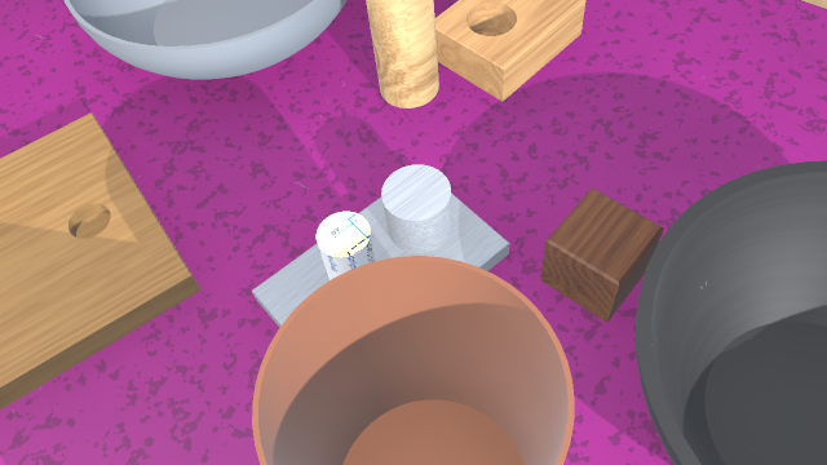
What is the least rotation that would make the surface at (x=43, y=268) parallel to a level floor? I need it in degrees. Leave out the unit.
0
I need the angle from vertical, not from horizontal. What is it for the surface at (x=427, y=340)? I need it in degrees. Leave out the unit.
2
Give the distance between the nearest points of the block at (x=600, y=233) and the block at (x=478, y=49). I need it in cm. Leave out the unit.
8.1
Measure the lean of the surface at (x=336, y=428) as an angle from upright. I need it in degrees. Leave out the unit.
3
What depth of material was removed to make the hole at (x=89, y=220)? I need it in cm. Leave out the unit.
0.7
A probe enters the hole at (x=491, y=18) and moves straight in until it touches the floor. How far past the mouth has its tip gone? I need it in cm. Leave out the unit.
1.9
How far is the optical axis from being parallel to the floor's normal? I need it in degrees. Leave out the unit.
34
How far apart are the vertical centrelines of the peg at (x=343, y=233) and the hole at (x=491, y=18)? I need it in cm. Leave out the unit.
15.3
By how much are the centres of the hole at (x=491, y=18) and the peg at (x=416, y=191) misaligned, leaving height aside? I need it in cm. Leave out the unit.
11.5
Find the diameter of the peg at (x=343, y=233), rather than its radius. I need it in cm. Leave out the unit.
1.9
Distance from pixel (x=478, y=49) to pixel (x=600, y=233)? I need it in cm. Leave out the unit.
11.8
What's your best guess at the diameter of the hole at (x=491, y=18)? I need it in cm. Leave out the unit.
2.4
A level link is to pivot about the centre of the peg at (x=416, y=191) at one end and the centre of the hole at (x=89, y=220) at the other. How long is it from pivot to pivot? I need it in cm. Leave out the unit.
14.2
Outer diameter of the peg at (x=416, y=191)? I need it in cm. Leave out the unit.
2.7
